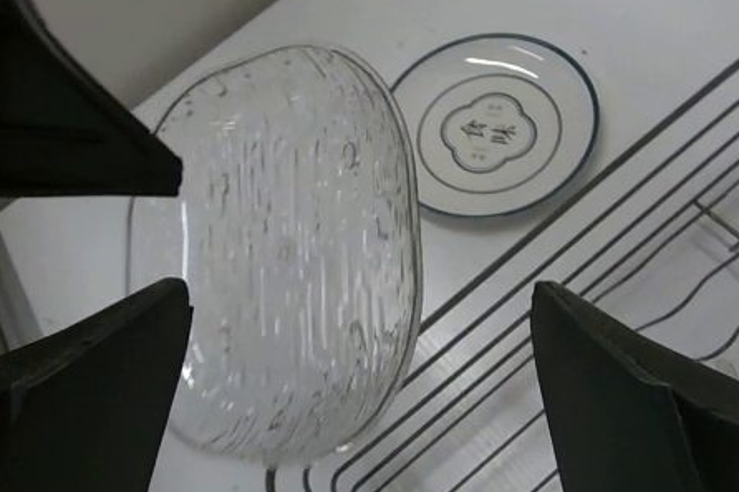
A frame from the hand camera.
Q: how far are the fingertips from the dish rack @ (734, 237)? About 38.6 cm.
